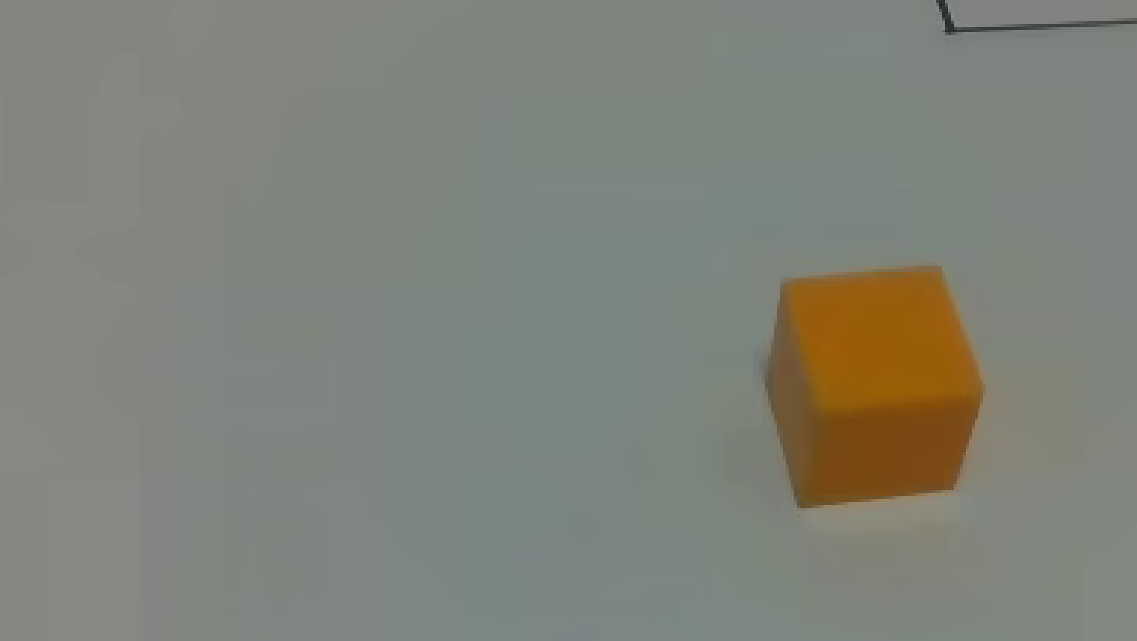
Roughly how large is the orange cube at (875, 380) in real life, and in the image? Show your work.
Real span: about 5.2 cm
Endpoints: (864, 274), (887, 497)
Span in pixels = sqrt((887 - 864)^2 + (497 - 274)^2) = 224 px
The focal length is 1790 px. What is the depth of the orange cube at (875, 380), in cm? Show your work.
Distance from the camera = focal length * real span / span in pixels = 1790 * 5.2 / 224 = 41.6 cm
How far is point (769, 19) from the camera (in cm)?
52.2
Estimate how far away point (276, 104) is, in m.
0.49
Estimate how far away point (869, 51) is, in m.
0.52
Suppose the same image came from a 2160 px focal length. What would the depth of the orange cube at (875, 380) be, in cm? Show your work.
Distance from the camera = focal length * real span / span in pixels = 2160 * 5.2 / 224 = 50.1 cm
